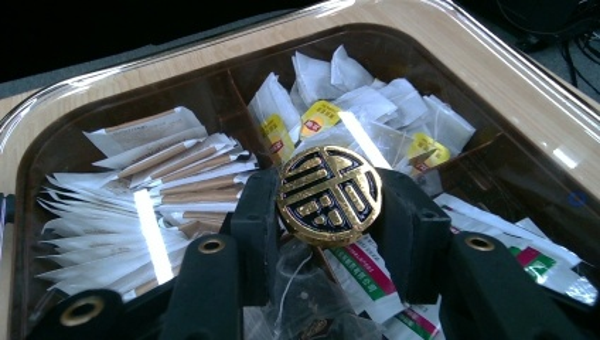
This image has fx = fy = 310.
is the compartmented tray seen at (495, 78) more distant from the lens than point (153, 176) yes
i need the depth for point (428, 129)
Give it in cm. I'd say 19.8 cm.
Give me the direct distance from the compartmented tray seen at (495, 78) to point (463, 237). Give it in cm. Estimated: 27.7 cm.
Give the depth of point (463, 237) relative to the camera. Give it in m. 0.069 m or so.
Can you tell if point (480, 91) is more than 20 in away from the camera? no
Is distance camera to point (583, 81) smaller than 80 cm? no
